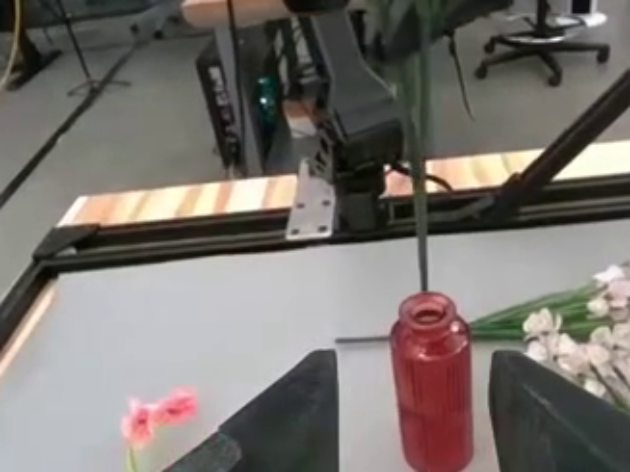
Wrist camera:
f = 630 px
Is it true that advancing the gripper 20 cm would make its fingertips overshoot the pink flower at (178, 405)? no
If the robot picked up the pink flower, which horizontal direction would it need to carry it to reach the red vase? right
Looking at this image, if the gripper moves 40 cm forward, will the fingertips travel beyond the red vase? yes
